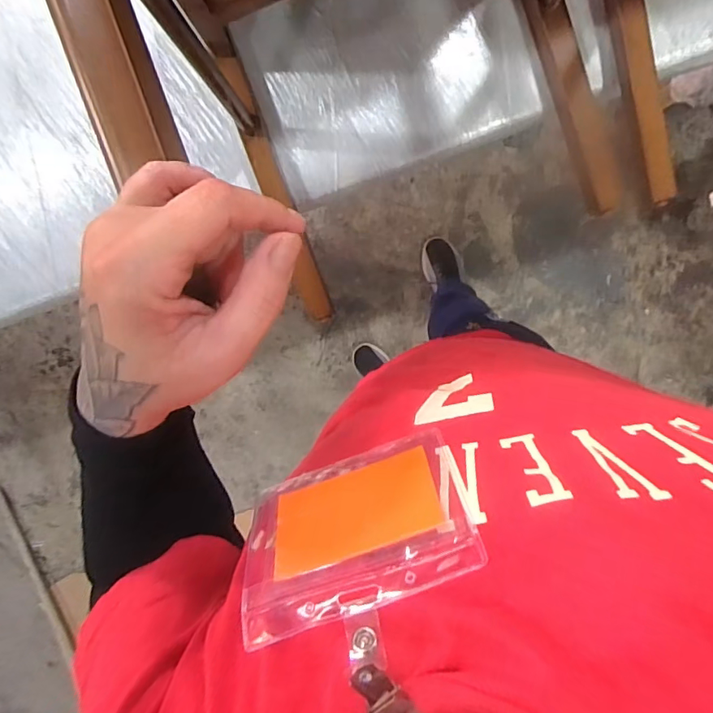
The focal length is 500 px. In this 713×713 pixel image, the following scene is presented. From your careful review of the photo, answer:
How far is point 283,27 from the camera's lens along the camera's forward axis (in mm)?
679

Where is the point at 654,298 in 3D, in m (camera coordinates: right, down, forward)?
(0.838, -0.164, 1.414)

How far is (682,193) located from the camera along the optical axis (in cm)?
137.5

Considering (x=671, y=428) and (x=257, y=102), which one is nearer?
(x=671, y=428)

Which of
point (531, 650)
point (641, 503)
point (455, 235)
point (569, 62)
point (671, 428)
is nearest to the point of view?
point (531, 650)

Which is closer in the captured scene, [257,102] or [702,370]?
[257,102]

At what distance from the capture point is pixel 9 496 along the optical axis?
73.60 inches

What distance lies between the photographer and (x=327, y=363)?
150.8 cm

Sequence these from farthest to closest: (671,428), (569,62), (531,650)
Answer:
(569,62) → (671,428) → (531,650)

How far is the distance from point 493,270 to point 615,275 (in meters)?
0.34

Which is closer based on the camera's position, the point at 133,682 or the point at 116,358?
the point at 116,358

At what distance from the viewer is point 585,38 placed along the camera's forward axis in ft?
2.21

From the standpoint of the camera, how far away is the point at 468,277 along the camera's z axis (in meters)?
1.43

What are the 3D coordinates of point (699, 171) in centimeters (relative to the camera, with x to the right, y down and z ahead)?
(92.0, -49.5, 134.7)

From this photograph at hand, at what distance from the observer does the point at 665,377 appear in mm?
1442

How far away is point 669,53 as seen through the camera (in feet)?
2.23

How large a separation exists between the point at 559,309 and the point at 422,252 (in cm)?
42.1

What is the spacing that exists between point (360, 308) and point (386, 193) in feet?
1.09

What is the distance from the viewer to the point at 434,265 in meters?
1.40

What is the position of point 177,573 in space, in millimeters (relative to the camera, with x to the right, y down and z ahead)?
(-115, 140, 323)

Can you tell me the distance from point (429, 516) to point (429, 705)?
0.07 meters

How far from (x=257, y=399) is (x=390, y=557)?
4.627ft

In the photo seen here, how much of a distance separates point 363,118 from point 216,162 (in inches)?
8.52
